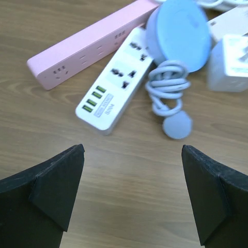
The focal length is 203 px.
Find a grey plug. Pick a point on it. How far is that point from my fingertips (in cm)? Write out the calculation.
Where the fingertips would meet: at (133, 148), depth ≈ 14.9 cm
Grey plug: at (176, 125), depth ≈ 26.3 cm
Forward = object depth − fingertip depth = 26.3 − 14.9 = 11.4 cm
Right of the fingertips ≈ 5.2 cm
Down from the fingertips ≈ -1.8 cm
Distance = √(forward² + right² + down²) = √(11.4² + 5.2² + (-1.8)²) = 12.7 cm
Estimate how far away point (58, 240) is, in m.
0.104
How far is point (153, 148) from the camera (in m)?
0.283
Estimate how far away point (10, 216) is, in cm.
6.7
